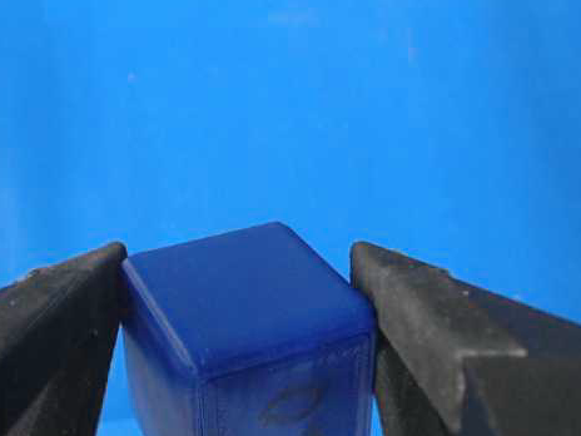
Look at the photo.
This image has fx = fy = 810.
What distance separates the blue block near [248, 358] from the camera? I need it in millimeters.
124 mm
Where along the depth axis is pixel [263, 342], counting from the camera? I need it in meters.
0.127 m
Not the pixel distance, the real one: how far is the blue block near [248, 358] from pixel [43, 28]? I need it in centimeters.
36.1 cm
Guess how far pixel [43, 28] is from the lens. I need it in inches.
17.3 in
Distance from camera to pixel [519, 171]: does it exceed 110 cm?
no
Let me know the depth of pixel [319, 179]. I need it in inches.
16.7 in
